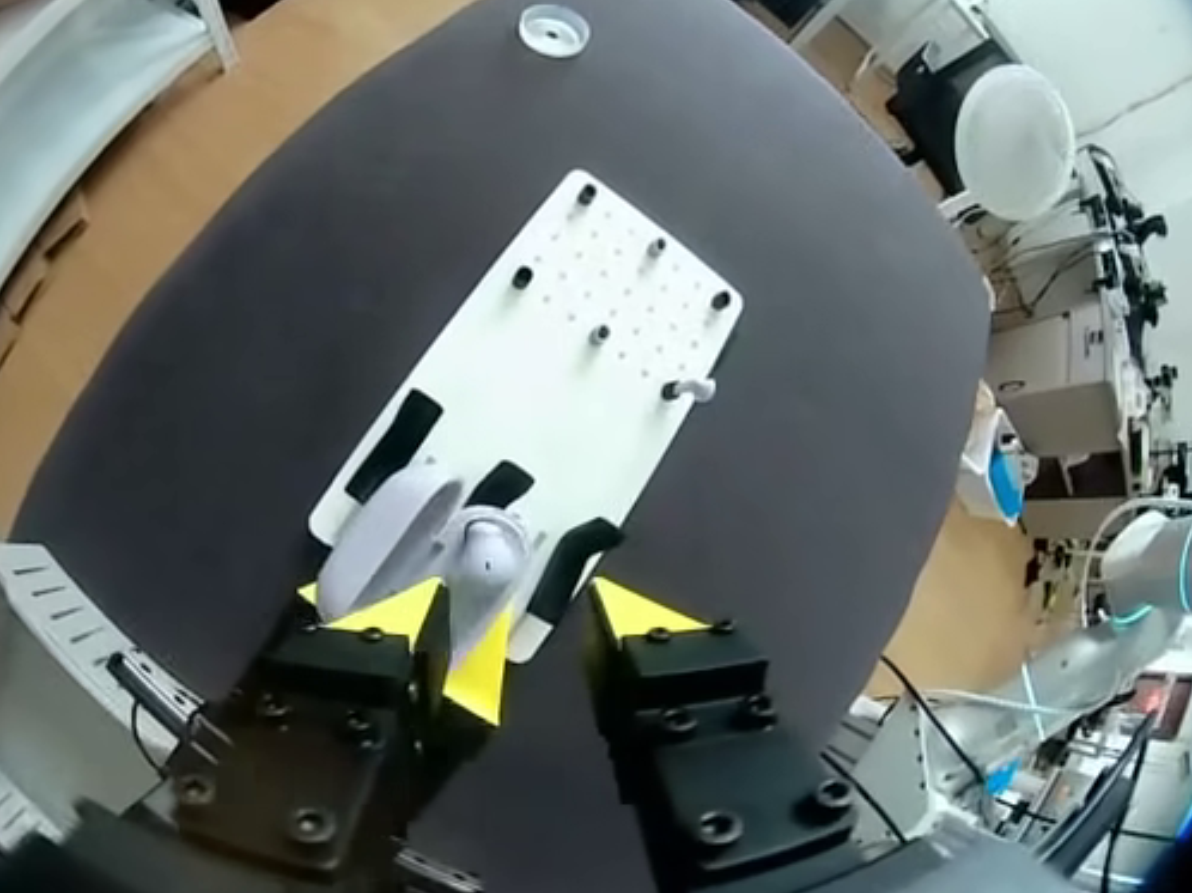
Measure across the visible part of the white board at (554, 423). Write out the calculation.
Physical span ≈ 15.8 cm
Opposite edges: (434, 342), (644, 485)
Span in pixels = √((644 − 434)² + (485 − 342)²) = 254 px
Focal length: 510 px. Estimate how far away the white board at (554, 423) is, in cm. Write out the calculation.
Distance from the camera = focal length × physical span ÷ span in pixels = 510 × 15.8 ÷ 254 = 31.7 cm
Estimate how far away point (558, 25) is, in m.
0.354
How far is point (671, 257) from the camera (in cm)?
33.9
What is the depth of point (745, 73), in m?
0.398
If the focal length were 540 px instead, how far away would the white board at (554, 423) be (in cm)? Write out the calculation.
Distance from the camera = focal length × physical span ÷ span in pixels = 540 × 15.8 ÷ 254 = 33.6 cm
